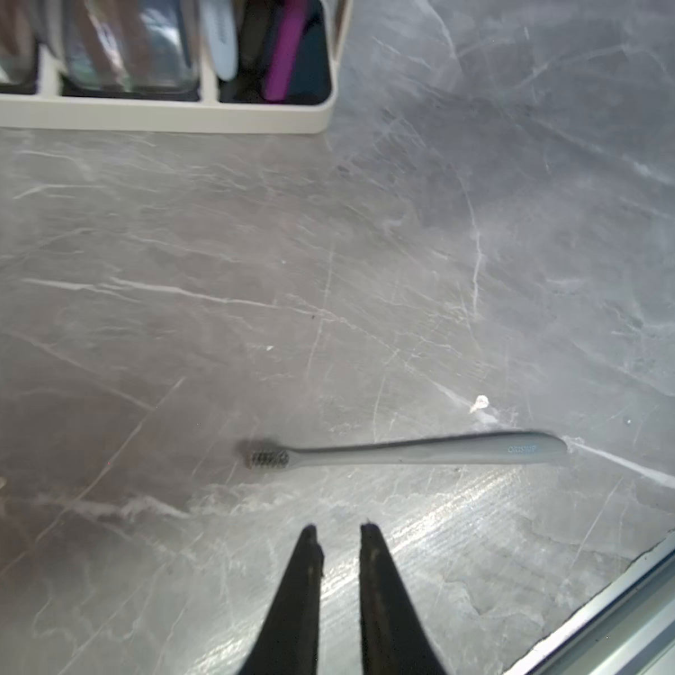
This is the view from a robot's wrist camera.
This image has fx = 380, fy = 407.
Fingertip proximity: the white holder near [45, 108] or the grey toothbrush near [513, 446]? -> grey toothbrush
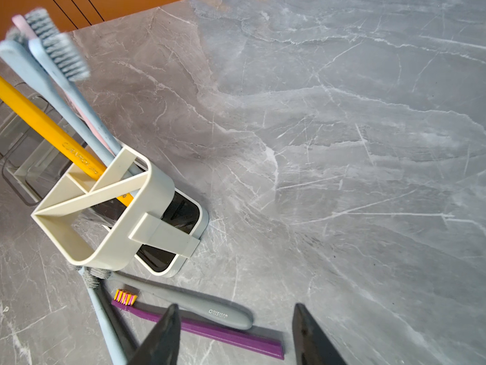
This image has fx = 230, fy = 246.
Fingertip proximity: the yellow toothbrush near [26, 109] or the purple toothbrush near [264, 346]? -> purple toothbrush
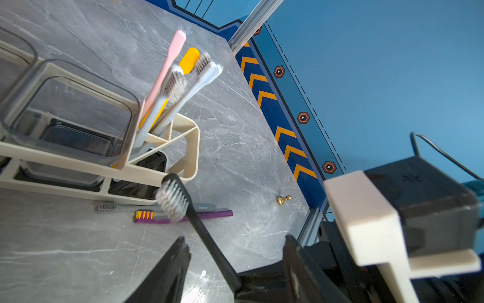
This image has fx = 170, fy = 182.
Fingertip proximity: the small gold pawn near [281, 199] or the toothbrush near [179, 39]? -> toothbrush
